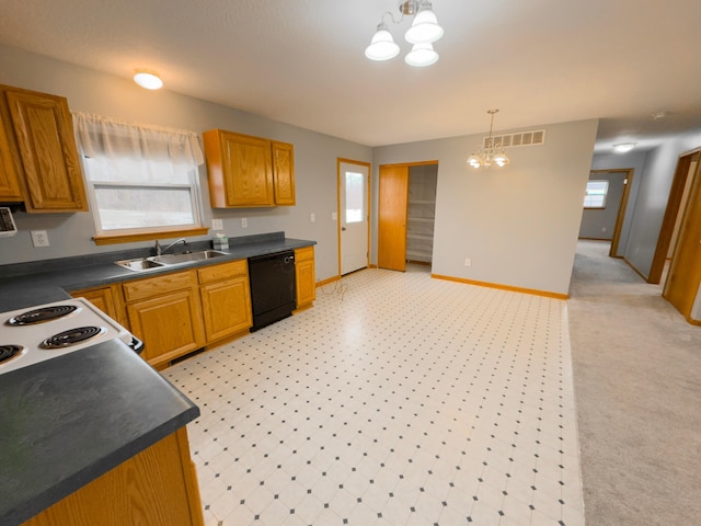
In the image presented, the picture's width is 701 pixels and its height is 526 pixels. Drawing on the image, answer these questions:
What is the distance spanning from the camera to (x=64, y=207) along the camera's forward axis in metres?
2.04

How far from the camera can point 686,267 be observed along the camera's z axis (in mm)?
3596

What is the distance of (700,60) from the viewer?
207 cm

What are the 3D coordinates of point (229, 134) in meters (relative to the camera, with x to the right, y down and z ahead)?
(-1.22, -1.29, 2.87)

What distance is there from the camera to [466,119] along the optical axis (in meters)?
3.59

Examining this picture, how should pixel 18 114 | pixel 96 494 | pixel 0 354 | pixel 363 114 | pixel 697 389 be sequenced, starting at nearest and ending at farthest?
pixel 96 494 < pixel 0 354 < pixel 18 114 < pixel 697 389 < pixel 363 114

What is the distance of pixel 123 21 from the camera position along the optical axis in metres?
1.66

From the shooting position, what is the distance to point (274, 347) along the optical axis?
2.85m

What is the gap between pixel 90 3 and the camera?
1.50 meters

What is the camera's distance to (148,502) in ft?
2.50

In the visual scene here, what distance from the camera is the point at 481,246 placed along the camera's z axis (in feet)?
15.2

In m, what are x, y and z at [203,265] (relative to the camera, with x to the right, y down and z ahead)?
(-1.31, 0.02, 2.54)

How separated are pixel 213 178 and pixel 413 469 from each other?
307cm

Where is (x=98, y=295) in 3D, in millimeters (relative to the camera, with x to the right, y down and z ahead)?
(-1745, 223, 1971)

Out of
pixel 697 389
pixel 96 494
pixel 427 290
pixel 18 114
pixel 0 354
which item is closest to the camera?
pixel 96 494

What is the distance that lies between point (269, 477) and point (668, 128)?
6.49 m

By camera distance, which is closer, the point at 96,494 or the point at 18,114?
the point at 96,494

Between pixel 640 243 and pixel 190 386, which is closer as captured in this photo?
pixel 190 386

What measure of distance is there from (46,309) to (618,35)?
3.62 m

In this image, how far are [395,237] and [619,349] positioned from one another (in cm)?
359

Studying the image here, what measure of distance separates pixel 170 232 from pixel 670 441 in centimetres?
416

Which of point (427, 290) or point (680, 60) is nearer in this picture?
point (680, 60)

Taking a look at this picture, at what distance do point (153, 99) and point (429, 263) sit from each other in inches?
213
